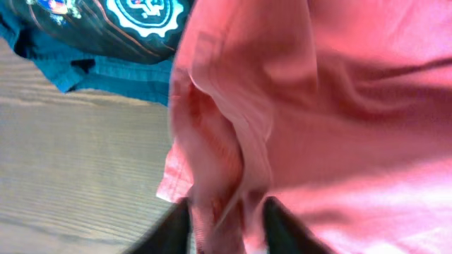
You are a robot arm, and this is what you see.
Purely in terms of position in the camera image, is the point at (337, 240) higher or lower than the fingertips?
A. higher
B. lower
B
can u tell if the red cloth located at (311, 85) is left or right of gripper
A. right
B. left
A
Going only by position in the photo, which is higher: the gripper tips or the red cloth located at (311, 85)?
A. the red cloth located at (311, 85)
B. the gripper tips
A
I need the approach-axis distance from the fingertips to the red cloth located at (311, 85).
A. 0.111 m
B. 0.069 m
A
